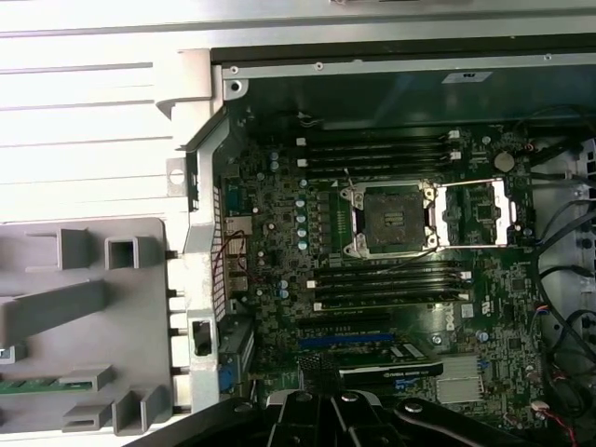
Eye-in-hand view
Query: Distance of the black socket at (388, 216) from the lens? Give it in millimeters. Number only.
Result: 362
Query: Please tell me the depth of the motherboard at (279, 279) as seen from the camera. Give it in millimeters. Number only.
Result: 359
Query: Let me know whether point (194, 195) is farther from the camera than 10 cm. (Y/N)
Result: Y
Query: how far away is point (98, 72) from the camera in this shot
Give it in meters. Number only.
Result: 0.384
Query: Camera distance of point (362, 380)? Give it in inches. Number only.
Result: 11.5
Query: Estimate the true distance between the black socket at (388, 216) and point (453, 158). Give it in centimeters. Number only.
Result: 8.1
